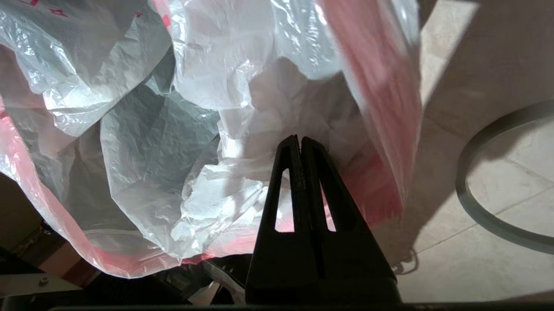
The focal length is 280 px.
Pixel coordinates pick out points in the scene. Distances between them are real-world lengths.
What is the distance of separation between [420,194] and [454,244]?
5.44 inches

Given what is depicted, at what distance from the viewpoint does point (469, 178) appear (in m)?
0.412

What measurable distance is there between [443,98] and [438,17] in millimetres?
102

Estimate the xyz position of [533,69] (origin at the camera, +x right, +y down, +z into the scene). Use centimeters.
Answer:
(26.8, -9.1, 29.2)

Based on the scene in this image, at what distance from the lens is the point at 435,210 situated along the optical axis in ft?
1.597

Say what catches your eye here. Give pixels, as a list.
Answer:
- grey hoop [462, 181]

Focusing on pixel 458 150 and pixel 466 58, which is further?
pixel 458 150

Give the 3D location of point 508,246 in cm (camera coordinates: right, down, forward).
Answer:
(38.3, 15.3, 46.1)

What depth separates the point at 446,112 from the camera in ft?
1.197

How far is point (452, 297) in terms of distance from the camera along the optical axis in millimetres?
631

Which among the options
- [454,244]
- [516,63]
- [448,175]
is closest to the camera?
[516,63]

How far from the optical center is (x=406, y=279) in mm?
674

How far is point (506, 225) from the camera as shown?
0.434m

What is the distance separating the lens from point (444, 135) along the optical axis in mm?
389

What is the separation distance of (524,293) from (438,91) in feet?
1.460

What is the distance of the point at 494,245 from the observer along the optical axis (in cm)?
47.3

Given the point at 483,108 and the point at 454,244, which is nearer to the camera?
the point at 483,108
